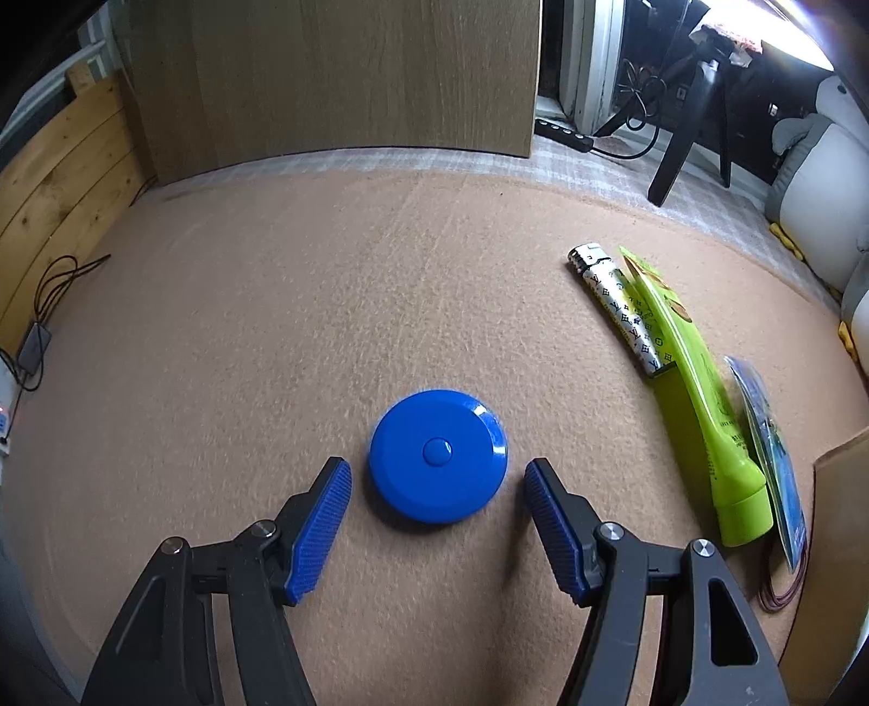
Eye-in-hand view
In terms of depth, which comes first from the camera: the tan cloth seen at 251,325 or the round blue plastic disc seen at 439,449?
the round blue plastic disc
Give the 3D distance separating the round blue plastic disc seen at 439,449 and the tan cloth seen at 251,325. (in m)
0.130 m
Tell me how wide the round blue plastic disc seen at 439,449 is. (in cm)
4.6 cm
